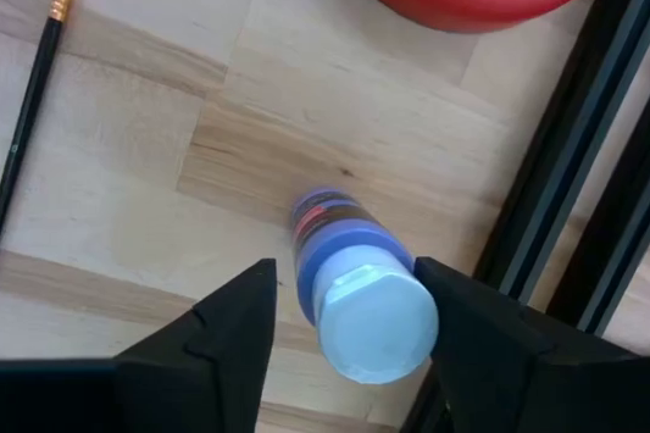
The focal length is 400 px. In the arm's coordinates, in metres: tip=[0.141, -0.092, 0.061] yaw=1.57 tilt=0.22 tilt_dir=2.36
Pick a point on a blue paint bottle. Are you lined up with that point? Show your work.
Blue paint bottle: pixel (331, 226)
Where the gripper would land: (354, 277)
Error right in the picture ≈ -0.006 m
Error up in the picture ≈ 0.014 m
Picture right, in the arm's axes = (cos(yaw), sin(yaw)) = (cos(1.57), sin(1.57)) = (0.001, 1.000)
Picture up, in the arm's axes = (-sin(yaw), cos(yaw)) = (-1.000, 0.001)
Move = error right · picture right + error up · picture up = -0.006 · (0.001, 1.000) + 0.014 · (-1.000, 0.001) = (-0.014, -0.006) m
Target = tip + move = (0.141, -0.092) + (-0.014, -0.006) = (0.127, -0.098) m
Length of the move = √((-0.014)² + (-0.006)²) = 0.015 m
Lined up (within 0.02 m)? 0.015 < 0.02, so yes
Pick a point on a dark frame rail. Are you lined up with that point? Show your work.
Dark frame rail: pixel (620, 207)
Where the gripper would land: (354, 277)
Error right in the picture ≈ 0.154 m
Error up in the picture ≈ 0.001 m
Picture right, in the arm's axes = (cos(yaw), sin(yaw)) = (cos(1.57), sin(1.57)) = (0.001, 1.000)
Picture up, in the arm's axes = (-sin(yaw), cos(yaw)) = (-1.000, 0.001)
Move = error right · picture right + error up · picture up = 0.154 · (0.001, 1.000) + 0.001 · (-1.000, 0.001) = (-0.001, 0.154) m
Target = tip + move = (0.141, -0.092) + (-0.001, 0.154) = (0.140, 0.062) m
Length of the move = √((-0.001)² + 0.154²) = 0.154 m
Lined up (within 0.02 m)? 0.154 ≥ 0.02, so no
